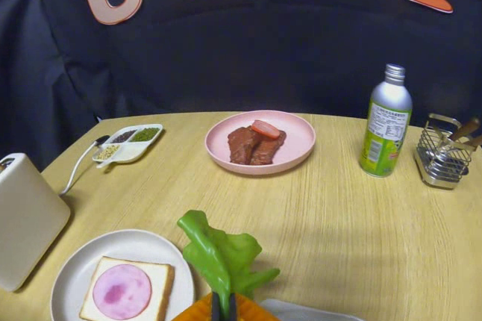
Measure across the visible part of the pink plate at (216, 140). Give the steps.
Physical size: about 20.1 cm
Edge pixels: (205, 142), (314, 142)
Apparent size = 314 - 205 = 109 px
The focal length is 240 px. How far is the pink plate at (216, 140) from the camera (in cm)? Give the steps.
Depth = focal length * physical size / apparent size = 240 * 20.1 / 109 = 44.3 cm
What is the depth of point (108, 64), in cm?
74.9
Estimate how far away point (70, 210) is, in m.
0.410
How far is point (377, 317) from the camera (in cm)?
18.9
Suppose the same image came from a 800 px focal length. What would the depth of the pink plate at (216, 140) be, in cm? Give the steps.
Depth = focal length * physical size / apparent size = 800 * 20.1 / 109 = 147.5 cm
